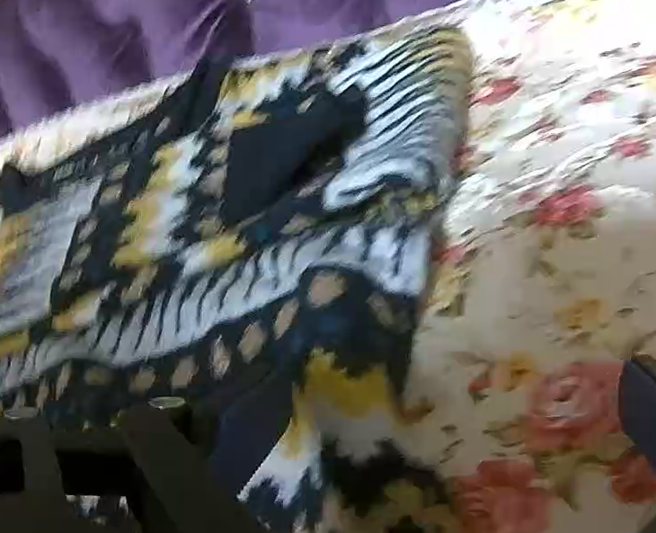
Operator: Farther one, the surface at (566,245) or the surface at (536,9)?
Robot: The surface at (536,9) is deeper.
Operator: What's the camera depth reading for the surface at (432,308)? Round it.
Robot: That's 8 inches.
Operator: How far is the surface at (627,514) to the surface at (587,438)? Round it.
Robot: Somewhere around 1 inch.
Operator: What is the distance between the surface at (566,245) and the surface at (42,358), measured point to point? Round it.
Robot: I'd say 8 inches.
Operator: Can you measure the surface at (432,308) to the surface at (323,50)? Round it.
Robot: 8 inches or so.
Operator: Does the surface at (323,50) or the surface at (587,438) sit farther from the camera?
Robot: The farther one is the surface at (323,50).
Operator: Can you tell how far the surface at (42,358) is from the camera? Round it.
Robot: 10 inches.
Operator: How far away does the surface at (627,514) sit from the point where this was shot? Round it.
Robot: I'd estimate 5 inches.
